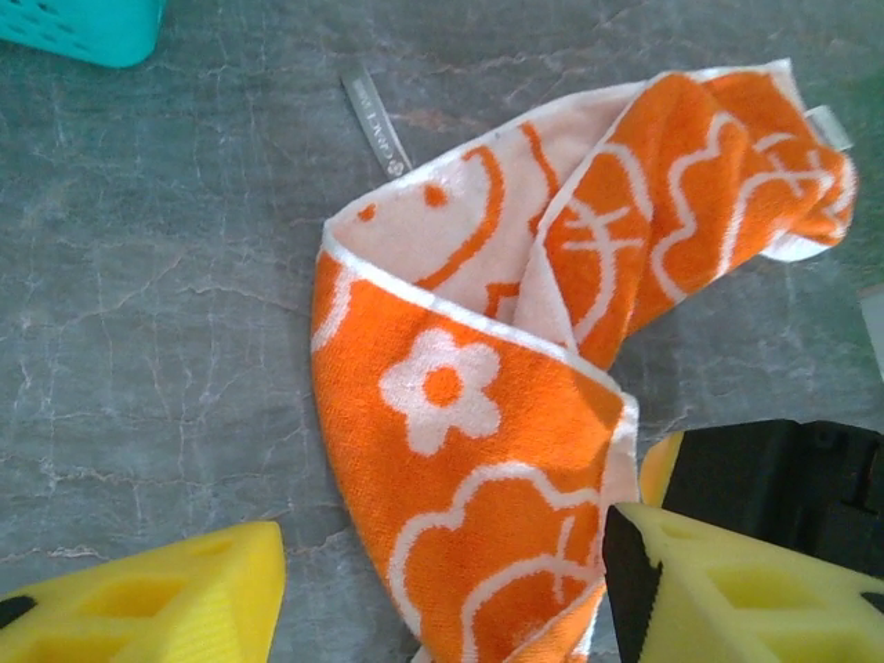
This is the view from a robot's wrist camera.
Pushing the teal basket located at (112,33) from its left side in the image, would it travel toward the middle or the edge of the photo? -> The middle.
If the image centre were the origin and the x-axis pointed left, would the teal basket located at (112,33)'s x value be positive or negative? -> Positive.
